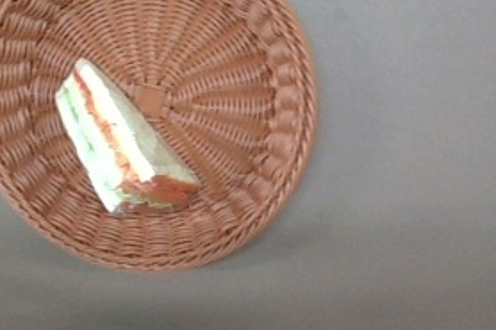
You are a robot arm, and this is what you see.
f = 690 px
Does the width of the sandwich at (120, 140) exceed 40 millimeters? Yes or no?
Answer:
yes
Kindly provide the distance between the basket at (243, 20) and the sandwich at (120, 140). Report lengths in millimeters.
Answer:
Around 155 millimeters, point to point.
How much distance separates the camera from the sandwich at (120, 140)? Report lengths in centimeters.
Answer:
Roughly 55.5 centimeters.
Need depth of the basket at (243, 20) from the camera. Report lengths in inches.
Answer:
It's about 23.8 inches away.
